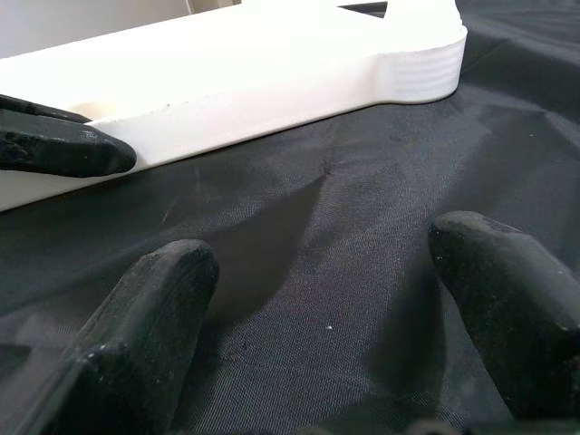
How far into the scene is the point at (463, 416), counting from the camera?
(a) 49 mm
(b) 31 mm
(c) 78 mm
c
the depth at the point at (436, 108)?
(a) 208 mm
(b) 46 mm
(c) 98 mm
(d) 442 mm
a
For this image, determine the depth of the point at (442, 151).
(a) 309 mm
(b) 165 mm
b
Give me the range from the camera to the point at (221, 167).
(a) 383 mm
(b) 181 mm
b
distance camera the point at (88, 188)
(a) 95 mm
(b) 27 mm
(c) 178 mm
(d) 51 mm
c
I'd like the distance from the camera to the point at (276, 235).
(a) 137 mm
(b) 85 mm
a
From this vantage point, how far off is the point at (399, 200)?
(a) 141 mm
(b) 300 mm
a
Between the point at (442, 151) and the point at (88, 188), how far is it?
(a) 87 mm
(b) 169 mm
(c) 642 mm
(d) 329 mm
b
